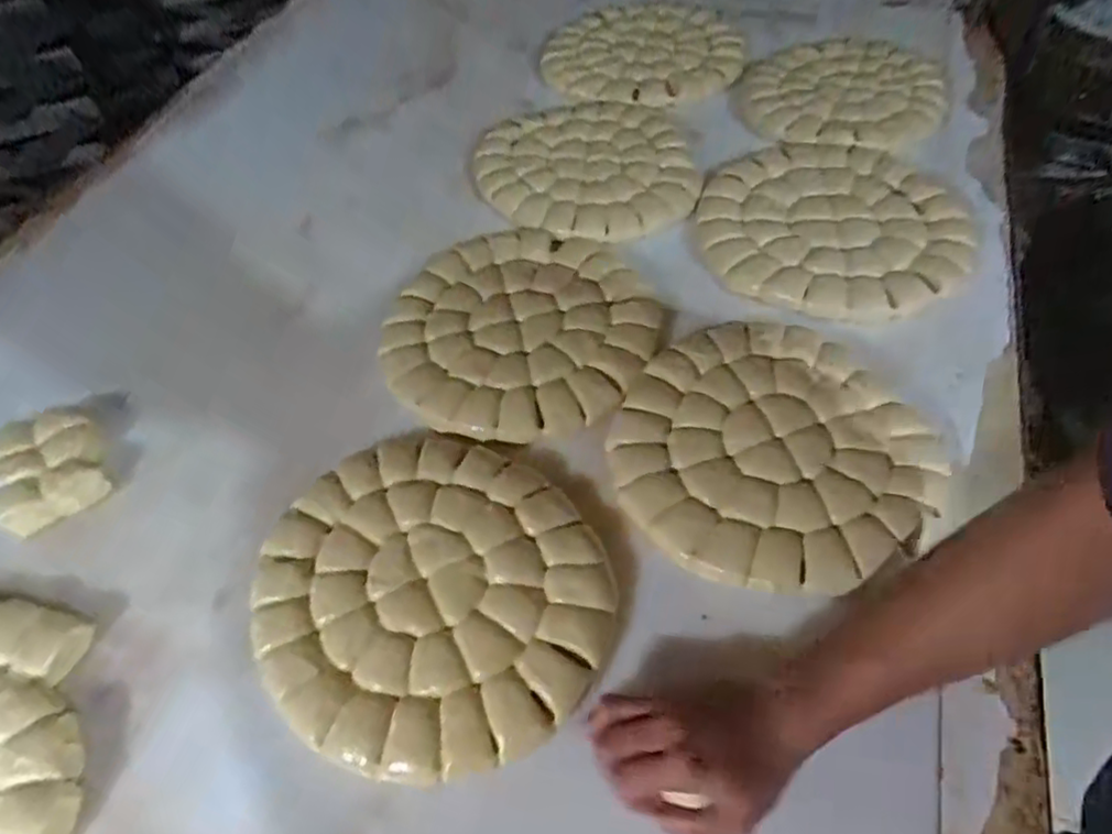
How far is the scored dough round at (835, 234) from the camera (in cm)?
82.4
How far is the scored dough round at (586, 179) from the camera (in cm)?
92.3
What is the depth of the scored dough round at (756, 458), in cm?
63.8
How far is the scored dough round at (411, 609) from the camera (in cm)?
57.2
